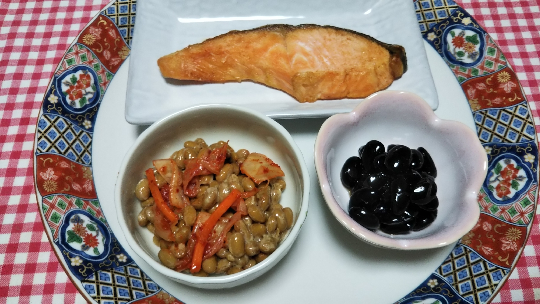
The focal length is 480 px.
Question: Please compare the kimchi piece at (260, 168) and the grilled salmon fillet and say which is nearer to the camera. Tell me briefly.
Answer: The kimchi piece is nearer the lens.

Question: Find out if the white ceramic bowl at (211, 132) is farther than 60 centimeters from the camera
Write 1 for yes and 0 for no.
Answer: 0

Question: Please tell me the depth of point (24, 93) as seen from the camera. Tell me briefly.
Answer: Its depth is about 36.9 centimeters.

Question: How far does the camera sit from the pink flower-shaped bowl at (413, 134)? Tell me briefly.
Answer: 31.4 centimeters.

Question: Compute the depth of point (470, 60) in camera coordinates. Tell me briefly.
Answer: Roughly 34.9 centimeters from the viewpoint.

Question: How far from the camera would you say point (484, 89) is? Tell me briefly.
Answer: Approximately 33.9 centimeters.

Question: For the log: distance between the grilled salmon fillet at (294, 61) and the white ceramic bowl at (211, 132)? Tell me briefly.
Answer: Straight line: 8.1 centimeters.

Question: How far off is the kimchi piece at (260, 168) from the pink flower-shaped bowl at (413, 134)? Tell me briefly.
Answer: Looks like 10.4 centimeters.

